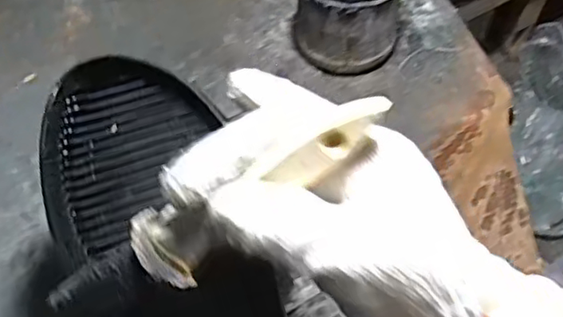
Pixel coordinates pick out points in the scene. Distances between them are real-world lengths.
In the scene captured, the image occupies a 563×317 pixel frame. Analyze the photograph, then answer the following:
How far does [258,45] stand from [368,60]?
10.6 centimetres

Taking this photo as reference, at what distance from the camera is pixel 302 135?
0.787 feet

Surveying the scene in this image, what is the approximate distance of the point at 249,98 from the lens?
0.982 feet

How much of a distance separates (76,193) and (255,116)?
0.402ft

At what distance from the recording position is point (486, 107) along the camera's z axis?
51.7 centimetres

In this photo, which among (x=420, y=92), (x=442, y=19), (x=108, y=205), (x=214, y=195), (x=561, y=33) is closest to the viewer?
(x=214, y=195)

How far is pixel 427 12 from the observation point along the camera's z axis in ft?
1.901

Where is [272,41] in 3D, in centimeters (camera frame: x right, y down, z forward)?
(-0.8, -10.9, 56.9)

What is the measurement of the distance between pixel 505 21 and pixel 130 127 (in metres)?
1.051

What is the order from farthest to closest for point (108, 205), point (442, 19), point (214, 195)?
point (442, 19) > point (108, 205) > point (214, 195)

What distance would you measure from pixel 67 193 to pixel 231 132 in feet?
0.393

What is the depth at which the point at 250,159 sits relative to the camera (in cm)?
24.0

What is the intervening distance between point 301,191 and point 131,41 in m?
0.385

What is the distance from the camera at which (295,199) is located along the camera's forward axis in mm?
237

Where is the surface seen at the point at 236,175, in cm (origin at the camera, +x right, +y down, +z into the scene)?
(-1.7, 0.7, 23.8)

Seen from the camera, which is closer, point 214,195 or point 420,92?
point 214,195

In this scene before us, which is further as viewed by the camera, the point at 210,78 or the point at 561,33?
the point at 561,33

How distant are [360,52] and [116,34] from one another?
9.01 inches

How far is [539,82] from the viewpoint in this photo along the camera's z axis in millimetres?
1173

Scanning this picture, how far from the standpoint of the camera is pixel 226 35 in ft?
1.897

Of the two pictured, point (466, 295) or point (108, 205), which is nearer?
point (466, 295)

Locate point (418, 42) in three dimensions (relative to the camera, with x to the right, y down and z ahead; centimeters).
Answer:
(12.8, -10.8, 56.0)

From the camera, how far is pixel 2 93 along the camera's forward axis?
0.537m
